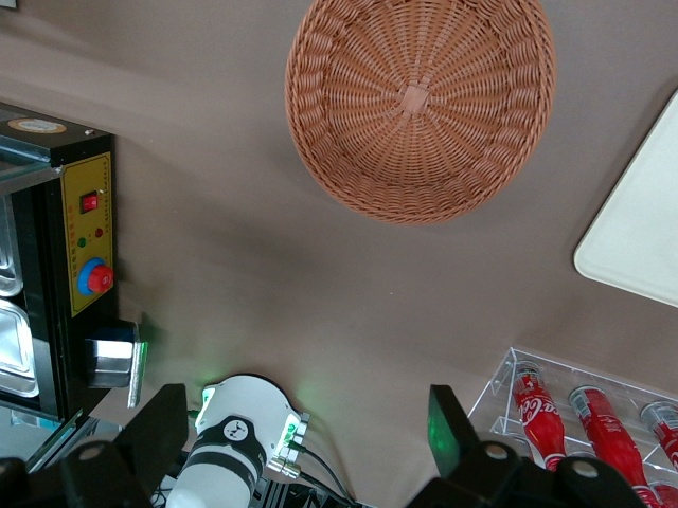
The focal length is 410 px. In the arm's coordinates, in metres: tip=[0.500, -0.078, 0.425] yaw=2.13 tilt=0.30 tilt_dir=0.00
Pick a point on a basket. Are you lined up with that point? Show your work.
Basket: pixel (421, 101)
Going straight down, the gripper lands at: (380, 173)
Error right in the image ≈ 0.046 m
Error up in the image ≈ 0.089 m
Image right, in the arm's axes = (cos(yaw), sin(yaw)) = (cos(2.13), sin(2.13)) = (-0.531, 0.848)
Image up, in the arm's axes = (-sin(yaw), cos(yaw)) = (-0.848, -0.531)
Move = error right × image right + error up × image up = 0.046 × (-0.531, 0.848) + 0.089 × (-0.848, -0.531) = (-0.100, -0.008) m
New position = tip + move = (0.500, -0.078) + (-0.100, -0.008) = (0.400, -0.086) m
Length of the move = √((-0.100)² + (-0.008)²) = 0.100 m
Lined up (within 0.02 m)? 0.100 ≥ 0.02, so no
